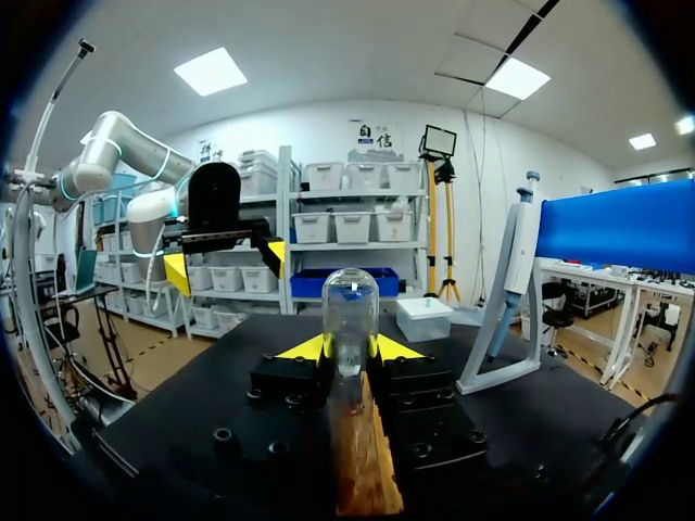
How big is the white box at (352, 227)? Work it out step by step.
Actual span ≈ 25.1 cm
Endpoints: (336, 227), (369, 227)
Span in the image = 369 - 336 = 33 px
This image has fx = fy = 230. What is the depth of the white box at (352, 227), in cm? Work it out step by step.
Depth = focal length * actual span / span in the image = 230 * 25.1 / 33 = 174.9 cm
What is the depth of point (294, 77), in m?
1.761
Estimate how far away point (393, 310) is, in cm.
211.9
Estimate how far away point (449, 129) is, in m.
2.259
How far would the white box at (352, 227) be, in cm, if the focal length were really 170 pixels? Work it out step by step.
Depth = focal length * actual span / span in the image = 170 * 25.1 / 33 = 129.3 cm
